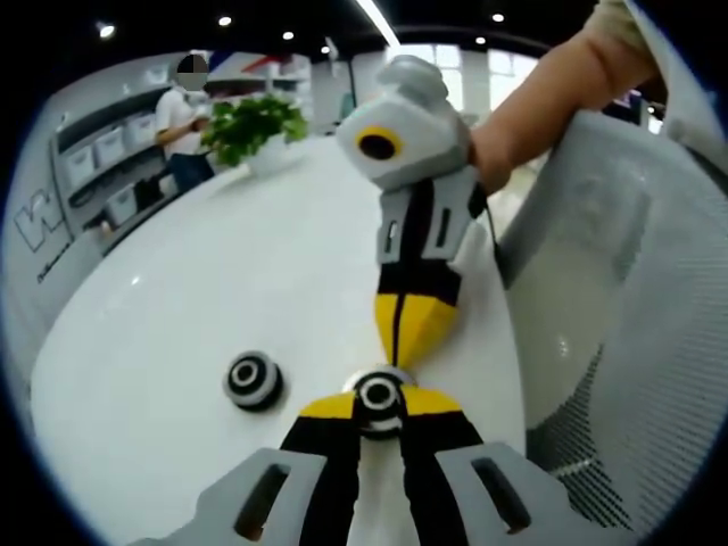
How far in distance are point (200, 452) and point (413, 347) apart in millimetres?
167

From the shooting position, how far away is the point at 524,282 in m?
0.220

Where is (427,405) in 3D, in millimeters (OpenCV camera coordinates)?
(22, 52, 89)

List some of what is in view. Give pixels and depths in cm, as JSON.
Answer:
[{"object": "wheel", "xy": [378, 394], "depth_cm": 12.3}]

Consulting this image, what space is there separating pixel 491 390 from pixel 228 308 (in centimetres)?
24.3

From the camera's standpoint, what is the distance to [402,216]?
168mm

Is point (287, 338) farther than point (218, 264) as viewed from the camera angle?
No

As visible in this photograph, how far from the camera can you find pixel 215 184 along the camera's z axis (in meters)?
0.784

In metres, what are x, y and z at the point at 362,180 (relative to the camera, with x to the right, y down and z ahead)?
(-0.022, -0.208, 0.476)

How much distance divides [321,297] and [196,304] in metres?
0.158

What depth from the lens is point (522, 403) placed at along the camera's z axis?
11.9 cm

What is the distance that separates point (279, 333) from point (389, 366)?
100mm

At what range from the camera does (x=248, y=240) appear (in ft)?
1.064

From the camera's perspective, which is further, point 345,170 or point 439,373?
point 345,170

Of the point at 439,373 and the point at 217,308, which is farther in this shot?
the point at 217,308

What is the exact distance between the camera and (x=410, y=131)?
11.6 centimetres

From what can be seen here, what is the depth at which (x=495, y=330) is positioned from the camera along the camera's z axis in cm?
16.8

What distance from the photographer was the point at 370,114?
113 millimetres
